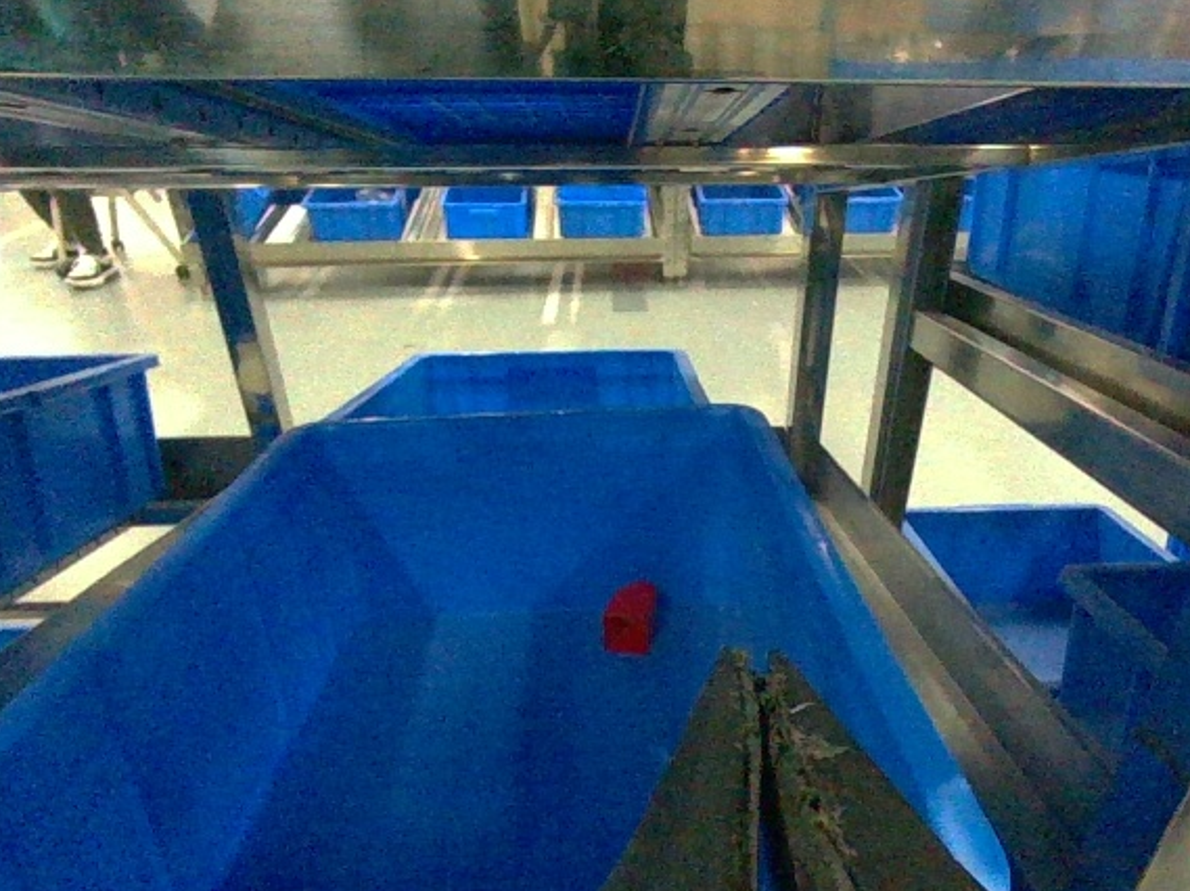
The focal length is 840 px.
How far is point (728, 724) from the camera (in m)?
0.082
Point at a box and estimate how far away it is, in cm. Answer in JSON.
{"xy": [237, 618], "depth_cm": 46.0}
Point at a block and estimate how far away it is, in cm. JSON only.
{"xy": [632, 618], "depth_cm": 60.6}
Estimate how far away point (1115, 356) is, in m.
0.636
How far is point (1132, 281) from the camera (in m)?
0.666
